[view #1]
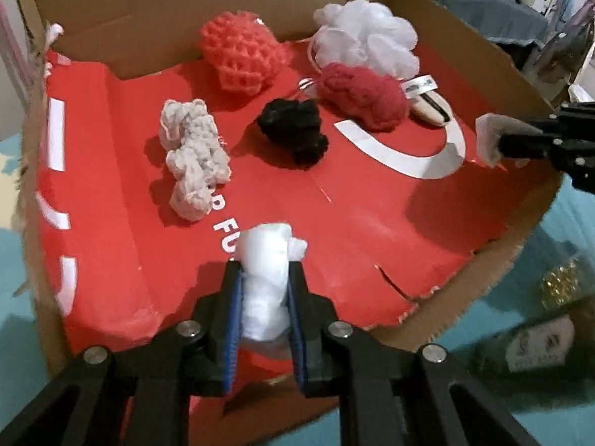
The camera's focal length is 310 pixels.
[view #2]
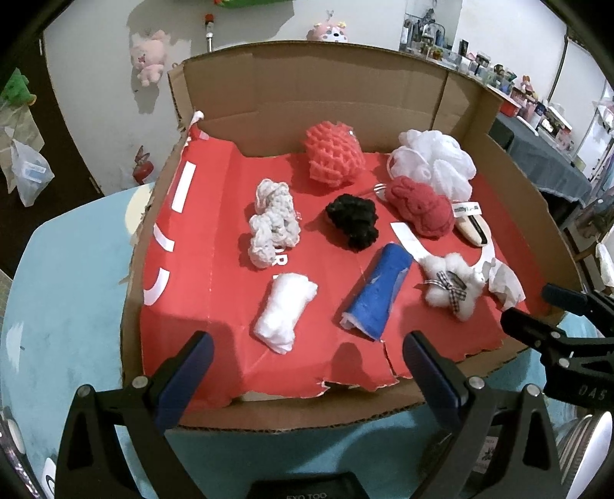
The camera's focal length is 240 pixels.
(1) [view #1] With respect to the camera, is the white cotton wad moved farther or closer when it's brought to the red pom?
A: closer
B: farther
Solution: B
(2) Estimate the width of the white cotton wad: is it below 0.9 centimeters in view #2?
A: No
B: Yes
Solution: A
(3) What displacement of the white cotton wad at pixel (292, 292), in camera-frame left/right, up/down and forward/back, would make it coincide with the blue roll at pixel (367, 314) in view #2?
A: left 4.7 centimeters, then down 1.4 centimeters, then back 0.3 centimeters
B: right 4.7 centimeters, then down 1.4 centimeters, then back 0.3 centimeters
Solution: B
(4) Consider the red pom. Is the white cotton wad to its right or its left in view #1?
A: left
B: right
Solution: A
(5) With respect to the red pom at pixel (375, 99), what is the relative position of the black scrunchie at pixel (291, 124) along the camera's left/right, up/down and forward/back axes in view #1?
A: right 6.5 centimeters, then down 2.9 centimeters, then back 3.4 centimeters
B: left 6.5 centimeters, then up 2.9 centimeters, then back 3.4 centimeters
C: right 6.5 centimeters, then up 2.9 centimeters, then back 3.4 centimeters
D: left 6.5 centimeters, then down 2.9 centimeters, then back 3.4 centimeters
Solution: D
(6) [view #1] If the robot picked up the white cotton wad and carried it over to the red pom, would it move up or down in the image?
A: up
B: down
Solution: A
